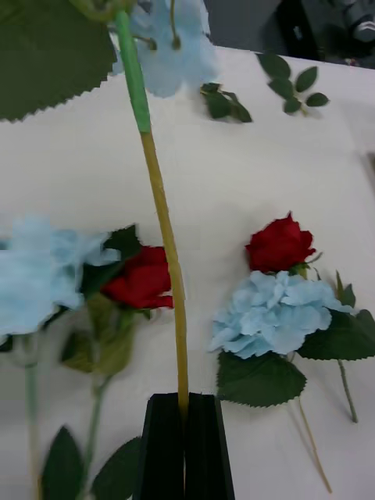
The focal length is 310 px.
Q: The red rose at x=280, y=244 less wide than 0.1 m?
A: Yes
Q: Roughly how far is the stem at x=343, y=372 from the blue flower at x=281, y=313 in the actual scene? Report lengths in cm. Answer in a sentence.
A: A straight line from the stem at x=343, y=372 to the blue flower at x=281, y=313 would be 18.4 cm long.
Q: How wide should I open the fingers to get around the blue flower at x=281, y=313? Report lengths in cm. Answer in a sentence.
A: For the blue flower at x=281, y=313, the width is 12.7 cm.
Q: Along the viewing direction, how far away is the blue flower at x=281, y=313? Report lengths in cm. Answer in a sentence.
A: The depth of the blue flower at x=281, y=313 is 33.4 cm.
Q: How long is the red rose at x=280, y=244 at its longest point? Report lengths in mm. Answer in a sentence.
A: From one end to the other, the red rose at x=280, y=244 is roughly 84 mm.
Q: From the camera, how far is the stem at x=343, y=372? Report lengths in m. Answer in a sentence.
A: The stem at x=343, y=372 lies at roughly 0.430 m from the camera.
